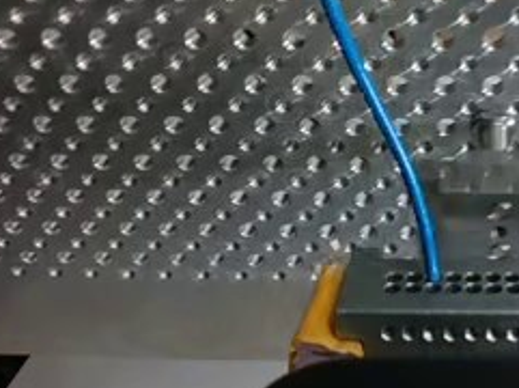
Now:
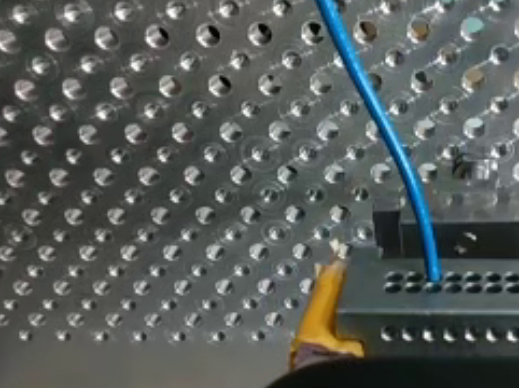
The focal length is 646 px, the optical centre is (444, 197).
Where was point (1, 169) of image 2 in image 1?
[28, 115]
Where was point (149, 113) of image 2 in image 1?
[175, 64]
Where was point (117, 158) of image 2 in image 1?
[143, 107]
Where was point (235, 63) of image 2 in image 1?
[261, 18]
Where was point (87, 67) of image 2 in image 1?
[113, 18]
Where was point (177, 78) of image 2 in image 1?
[203, 31]
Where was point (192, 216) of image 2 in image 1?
[217, 164]
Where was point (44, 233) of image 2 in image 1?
[72, 177]
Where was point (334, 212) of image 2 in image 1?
[355, 162]
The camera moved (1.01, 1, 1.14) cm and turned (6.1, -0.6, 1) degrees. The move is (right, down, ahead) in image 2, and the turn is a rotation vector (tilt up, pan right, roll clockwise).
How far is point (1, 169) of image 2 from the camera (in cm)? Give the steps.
Match in image 1: (28, 115)
Lens distortion: small
Without the rotation = (28, 115) rotated by (-6.1, 0.6, -1) degrees = (40, 192)
Parallax in x = 40 - 1 = 39 px
Pixels from centre = 40 - 444 = -404 px
Depth = (focal length * move right - pixels from centre * move ahead) / parallax = (646 * 1.01 - (-404) * 1.14) / 39 = (652.46 - (-460.56)) / 39 = 1113.02 / 39 = 28.5 cm
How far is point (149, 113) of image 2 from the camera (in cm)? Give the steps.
Match in image 1: (175, 64)
Lens distortion: small
Without the rotation = (175, 64) rotated by (-6.1, 0.6, -1) degrees = (185, 139)
Parallax in x = 185 - 149 = 36 px
Pixels from centre = 185 - 444 = -259 px
Depth = (focal length * move right - pixels from centre * move ahead) / parallax = (646 * 1.01 - (-259) * 1.14) / 36 = (652.46 - (-295.26)) / 36 = 947.72 / 36 = 26.3 cm
